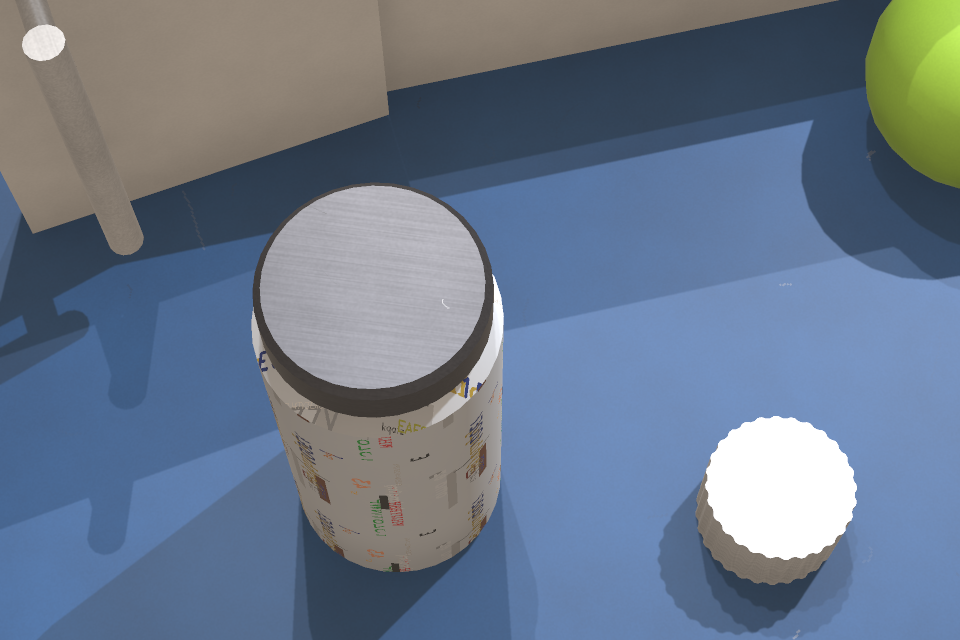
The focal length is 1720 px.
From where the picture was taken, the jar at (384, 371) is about 15.7 in away.
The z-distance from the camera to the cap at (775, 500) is 19.8 in.
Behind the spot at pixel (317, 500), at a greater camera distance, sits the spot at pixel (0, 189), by 3.9 in.
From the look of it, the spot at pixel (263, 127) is 22.2 in from the camera.
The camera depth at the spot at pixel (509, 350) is 21.7 in.
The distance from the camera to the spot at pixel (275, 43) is 20.7 in.
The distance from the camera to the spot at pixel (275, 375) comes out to 16.4 in.
